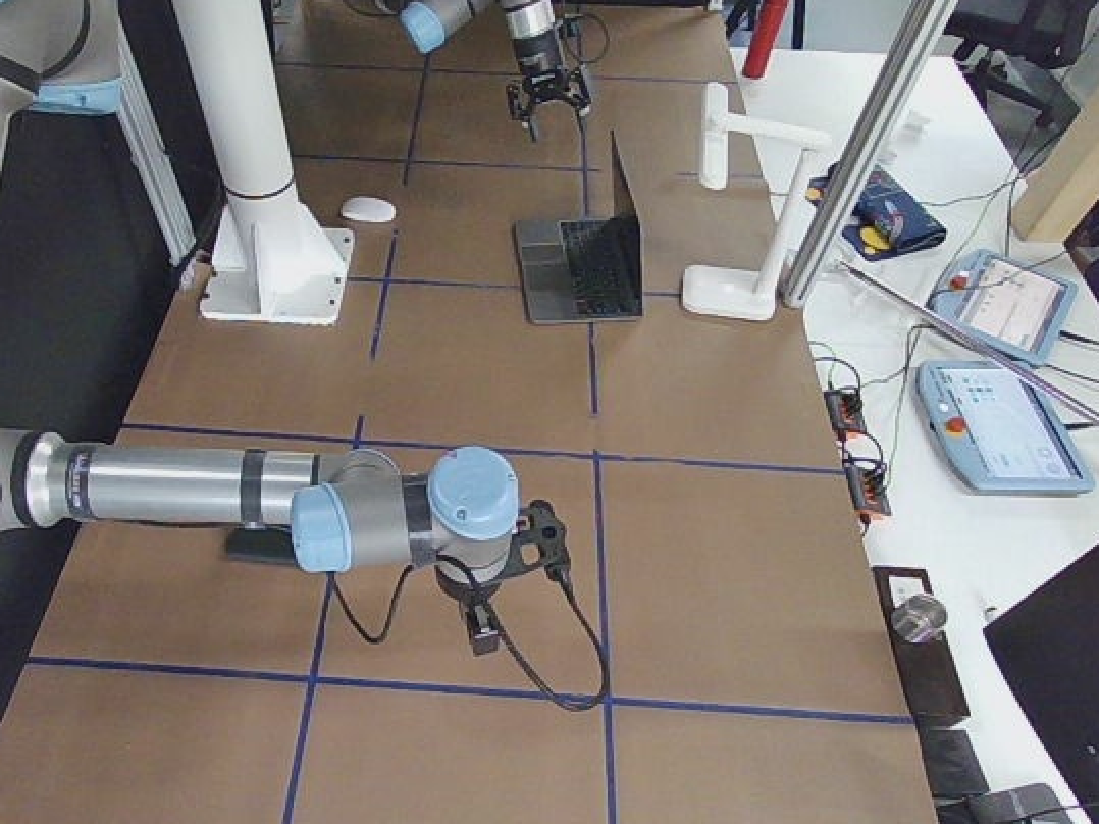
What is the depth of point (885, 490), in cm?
127.6
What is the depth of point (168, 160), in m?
1.286
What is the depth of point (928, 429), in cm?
139.5
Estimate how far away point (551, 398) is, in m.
1.312
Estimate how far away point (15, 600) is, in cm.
117.0
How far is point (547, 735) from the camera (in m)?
0.979
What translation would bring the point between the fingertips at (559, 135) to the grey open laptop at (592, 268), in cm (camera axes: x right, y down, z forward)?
8.7, 19.1, 16.3
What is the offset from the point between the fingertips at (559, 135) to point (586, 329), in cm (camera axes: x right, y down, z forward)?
5.9, 33.0, 7.1
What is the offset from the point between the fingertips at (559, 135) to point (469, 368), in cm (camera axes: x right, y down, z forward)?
-15.9, 41.0, 1.5
